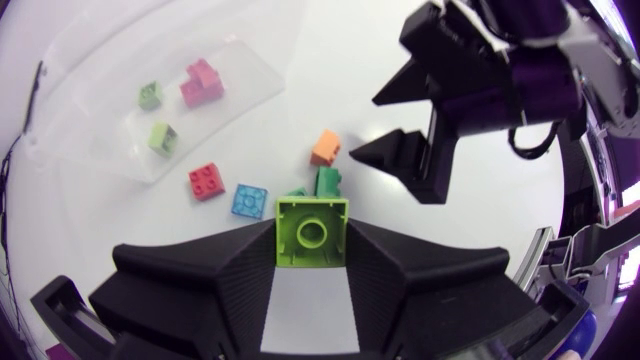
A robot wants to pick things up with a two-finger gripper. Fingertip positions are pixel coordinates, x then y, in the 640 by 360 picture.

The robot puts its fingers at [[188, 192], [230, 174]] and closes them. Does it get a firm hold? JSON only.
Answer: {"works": true}

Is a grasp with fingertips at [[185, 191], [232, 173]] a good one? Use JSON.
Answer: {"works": true}

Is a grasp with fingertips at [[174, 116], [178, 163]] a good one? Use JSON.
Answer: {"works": false, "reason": "slips"}

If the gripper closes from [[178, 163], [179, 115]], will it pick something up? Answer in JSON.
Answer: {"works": false, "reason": "slips"}

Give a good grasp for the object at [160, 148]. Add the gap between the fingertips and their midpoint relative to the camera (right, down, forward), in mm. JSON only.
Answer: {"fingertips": [[143, 143], [188, 140]], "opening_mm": 71, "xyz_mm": [-184, -26, 243]}

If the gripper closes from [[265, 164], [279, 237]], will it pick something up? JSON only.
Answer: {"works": false, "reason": "slips"}

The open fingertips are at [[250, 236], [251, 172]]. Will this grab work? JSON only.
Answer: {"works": true}

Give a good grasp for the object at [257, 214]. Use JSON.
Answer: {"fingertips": [[227, 198], [276, 208]]}

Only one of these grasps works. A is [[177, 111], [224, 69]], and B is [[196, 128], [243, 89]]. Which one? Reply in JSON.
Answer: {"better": "A", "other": "misses"}

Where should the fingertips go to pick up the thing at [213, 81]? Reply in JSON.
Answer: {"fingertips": [[176, 100], [224, 73]]}

